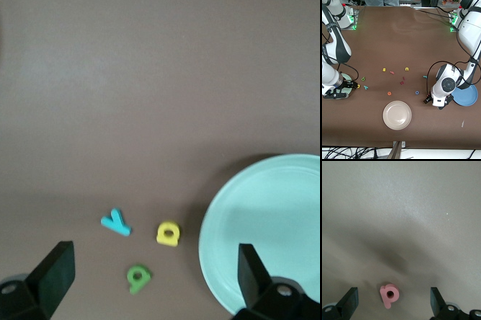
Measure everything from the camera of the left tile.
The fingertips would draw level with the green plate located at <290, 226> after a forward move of 14.2 cm.
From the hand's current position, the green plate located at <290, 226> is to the right.
